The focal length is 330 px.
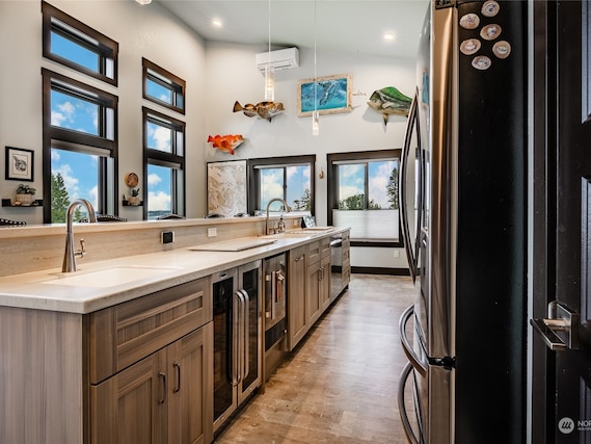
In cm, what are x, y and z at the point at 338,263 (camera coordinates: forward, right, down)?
(428, 56, 54)

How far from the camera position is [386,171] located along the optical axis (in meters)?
6.30

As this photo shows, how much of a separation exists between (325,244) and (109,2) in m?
4.96

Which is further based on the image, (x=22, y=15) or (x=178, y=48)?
(x=178, y=48)

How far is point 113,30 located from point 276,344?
5.39m

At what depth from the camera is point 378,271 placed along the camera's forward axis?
6.29 meters

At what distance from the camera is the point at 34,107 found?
4163 millimetres

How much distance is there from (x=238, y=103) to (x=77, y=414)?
21.1 feet

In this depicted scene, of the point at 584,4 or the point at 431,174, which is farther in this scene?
the point at 431,174

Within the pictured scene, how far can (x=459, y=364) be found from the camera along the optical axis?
100 cm

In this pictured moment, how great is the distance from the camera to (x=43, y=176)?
4280mm

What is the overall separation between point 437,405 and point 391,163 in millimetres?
5652

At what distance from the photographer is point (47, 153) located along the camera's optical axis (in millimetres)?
4314

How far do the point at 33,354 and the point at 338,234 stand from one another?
3.54 metres

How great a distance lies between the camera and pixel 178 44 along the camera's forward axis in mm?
6503

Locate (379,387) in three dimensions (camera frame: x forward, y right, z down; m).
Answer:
(2.24, 0.57, 1.12)

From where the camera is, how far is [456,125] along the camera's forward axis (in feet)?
3.25

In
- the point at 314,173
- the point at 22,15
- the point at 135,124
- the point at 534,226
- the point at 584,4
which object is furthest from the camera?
the point at 314,173

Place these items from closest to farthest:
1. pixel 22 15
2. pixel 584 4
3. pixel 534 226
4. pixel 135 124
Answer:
pixel 584 4, pixel 534 226, pixel 22 15, pixel 135 124

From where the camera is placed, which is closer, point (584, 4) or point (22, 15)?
point (584, 4)

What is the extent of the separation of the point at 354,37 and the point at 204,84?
349 cm

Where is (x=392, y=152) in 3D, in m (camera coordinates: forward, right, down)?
(6.12, 1.80, -1.29)

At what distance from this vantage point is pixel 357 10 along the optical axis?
472 centimetres
